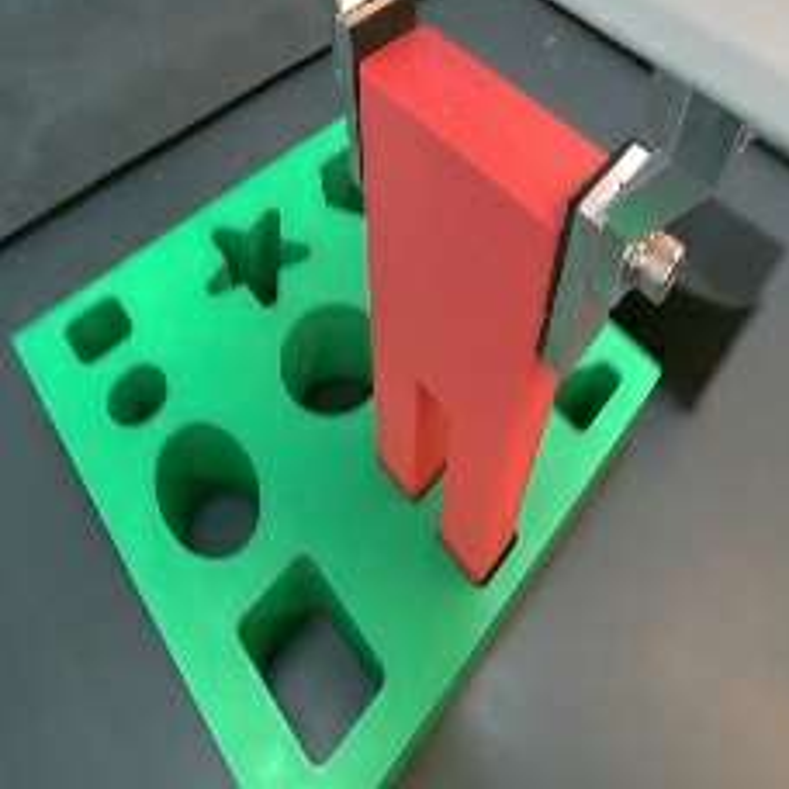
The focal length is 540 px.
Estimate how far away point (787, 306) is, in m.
0.370
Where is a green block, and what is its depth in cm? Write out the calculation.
Location: (202, 365)
Opposite edges: (77, 298), (504, 611)
Size in the image = sqrt((504 - 77)^2 + (611 - 298)^2) = 529 px
True size ≈ 23.5 cm
Depth = focal length * true size / size in the image = 540 * 23.5 / 529 = 24.0 cm
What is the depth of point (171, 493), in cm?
24.6
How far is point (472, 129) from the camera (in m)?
0.121
